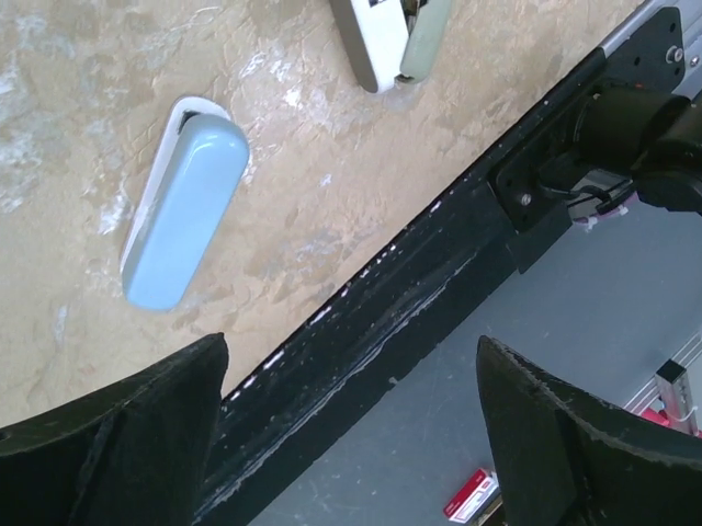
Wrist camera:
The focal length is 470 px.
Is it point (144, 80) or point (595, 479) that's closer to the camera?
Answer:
point (595, 479)
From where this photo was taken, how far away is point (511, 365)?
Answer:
11.0 centimetres
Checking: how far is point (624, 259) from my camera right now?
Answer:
48.2 centimetres
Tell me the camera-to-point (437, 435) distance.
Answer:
46.8 centimetres
